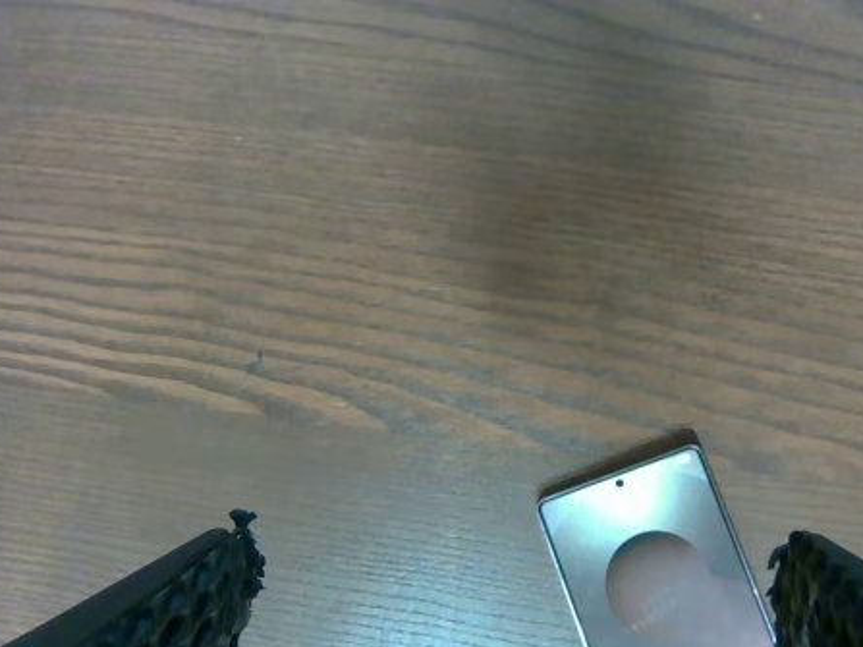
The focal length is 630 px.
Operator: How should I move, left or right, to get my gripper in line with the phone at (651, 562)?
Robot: Right.
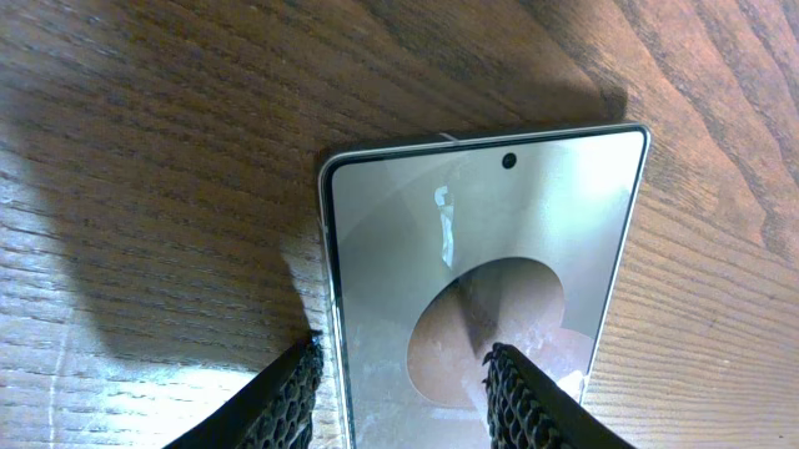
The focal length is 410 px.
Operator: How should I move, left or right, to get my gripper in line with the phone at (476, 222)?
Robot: Right.
